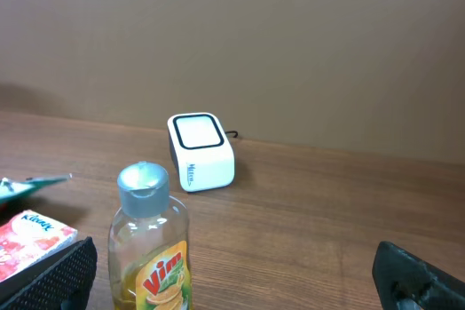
(1) From the camera's view, which side of the bottle near (147,242), left or right, is nearer to the gripper?
Solution: right
(2) If you number the objects in this photo along a horizontal line so that the red packet near (34,235) gets a smaller number than the bottle near (147,242), do you start counting from the right or left?
Solution: left
(3) Should a rope on the red packet near (34,235) be pulled rightwards to centre it in the frame?
Solution: yes
